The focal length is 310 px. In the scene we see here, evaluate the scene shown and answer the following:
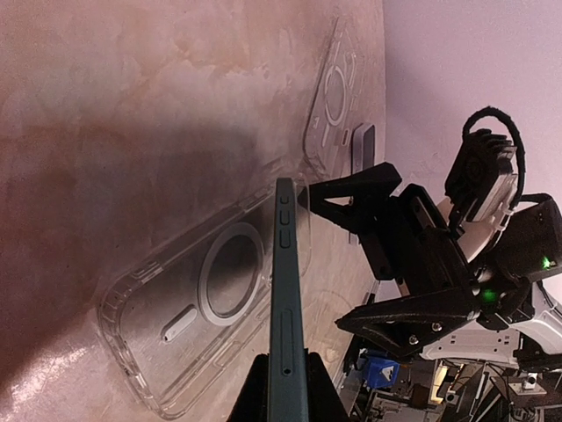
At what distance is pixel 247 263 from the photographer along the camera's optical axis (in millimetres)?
171

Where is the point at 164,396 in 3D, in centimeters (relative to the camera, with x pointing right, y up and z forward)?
(-5.4, -8.6, 12.0)

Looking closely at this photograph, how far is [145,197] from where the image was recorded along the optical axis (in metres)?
0.102

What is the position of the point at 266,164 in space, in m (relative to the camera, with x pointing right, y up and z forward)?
(-0.009, 0.027, 0.175)

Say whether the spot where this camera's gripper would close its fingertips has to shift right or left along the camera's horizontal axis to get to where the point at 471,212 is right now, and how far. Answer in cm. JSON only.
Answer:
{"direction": "right", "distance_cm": 11.3}

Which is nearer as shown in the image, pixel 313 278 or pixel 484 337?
pixel 313 278

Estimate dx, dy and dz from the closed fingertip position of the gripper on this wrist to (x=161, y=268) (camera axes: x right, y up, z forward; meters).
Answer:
(-0.048, 0.029, 0.019)

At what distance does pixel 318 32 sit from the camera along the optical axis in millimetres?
213

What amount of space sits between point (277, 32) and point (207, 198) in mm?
107

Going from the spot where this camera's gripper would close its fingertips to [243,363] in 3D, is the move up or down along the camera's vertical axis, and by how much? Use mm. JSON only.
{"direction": "down", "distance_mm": 48}

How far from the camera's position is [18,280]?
0.062 metres

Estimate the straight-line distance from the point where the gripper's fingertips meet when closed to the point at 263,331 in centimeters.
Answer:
11.4

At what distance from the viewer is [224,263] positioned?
5.96 inches

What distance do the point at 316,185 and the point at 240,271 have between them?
0.090m

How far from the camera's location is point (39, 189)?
0.217ft

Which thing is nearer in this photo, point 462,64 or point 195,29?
point 195,29

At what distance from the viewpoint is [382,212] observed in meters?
0.246

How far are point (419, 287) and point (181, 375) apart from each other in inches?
6.54

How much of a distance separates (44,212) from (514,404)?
1038mm

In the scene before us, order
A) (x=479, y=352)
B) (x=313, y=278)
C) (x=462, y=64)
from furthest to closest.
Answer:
(x=462, y=64)
(x=479, y=352)
(x=313, y=278)

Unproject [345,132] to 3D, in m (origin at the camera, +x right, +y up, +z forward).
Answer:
(0.062, 0.078, 0.295)

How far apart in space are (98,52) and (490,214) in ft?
0.700

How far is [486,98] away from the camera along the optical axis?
48.9 cm

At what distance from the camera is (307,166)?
22.9 cm

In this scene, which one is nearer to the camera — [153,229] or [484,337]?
[153,229]

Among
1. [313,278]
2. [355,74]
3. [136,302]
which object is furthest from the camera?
[355,74]

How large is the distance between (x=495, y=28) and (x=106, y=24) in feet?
2.106
